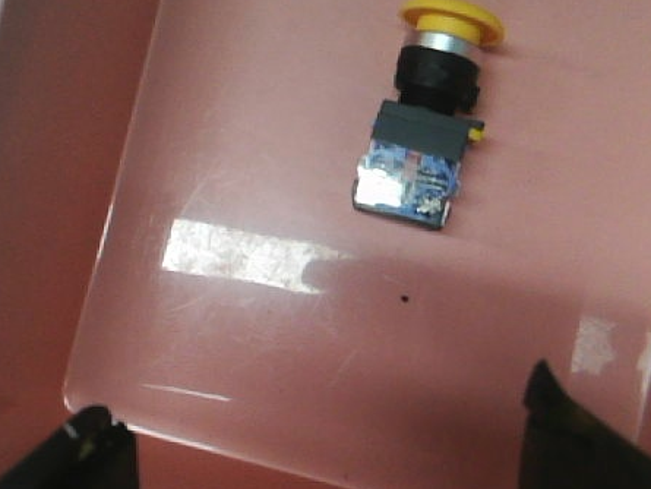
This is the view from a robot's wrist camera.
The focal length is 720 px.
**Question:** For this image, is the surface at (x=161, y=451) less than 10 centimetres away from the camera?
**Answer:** no

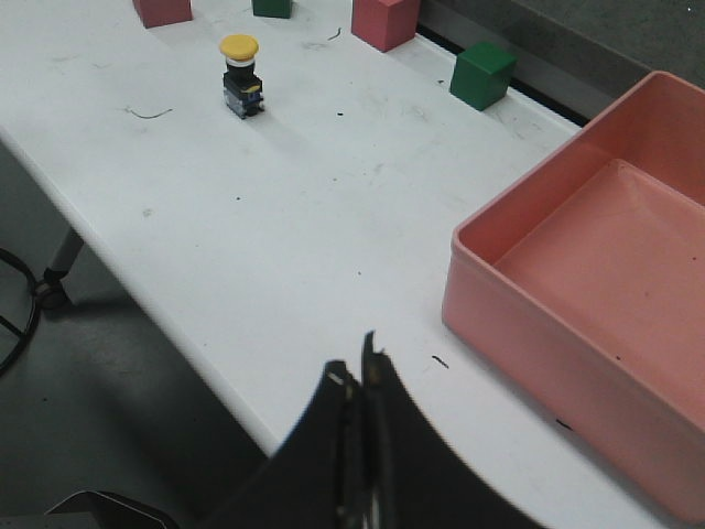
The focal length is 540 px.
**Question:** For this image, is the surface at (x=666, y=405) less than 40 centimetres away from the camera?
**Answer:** yes

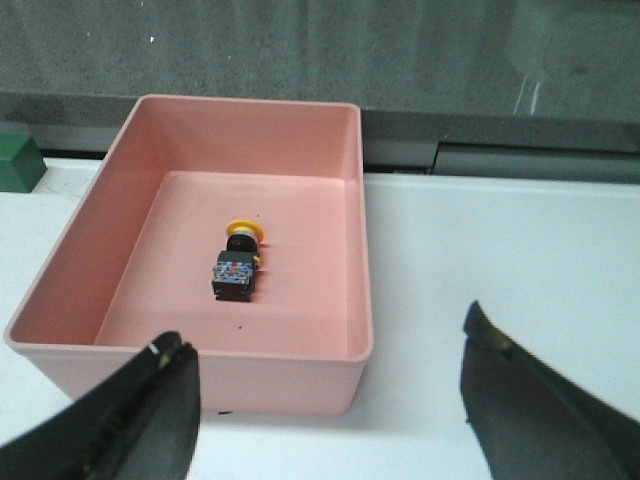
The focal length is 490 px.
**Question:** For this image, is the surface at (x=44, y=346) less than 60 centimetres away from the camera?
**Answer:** yes

